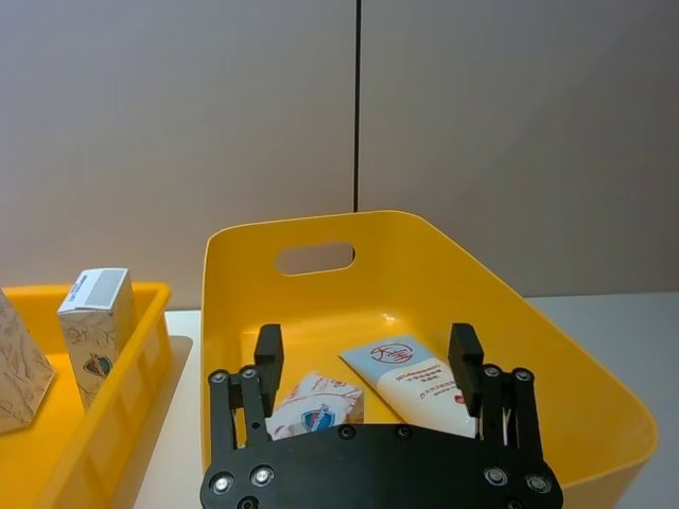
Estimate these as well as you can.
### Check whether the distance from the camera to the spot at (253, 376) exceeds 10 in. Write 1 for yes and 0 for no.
0

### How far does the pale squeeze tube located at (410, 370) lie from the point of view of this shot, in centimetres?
That's 34.7 cm.

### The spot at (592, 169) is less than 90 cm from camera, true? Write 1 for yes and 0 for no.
1

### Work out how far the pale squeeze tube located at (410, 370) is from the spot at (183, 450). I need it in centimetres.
That's roughly 18.6 cm.

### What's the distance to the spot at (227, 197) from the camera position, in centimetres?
Close to 41.5 cm.

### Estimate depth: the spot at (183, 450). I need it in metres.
0.309 m from the camera.

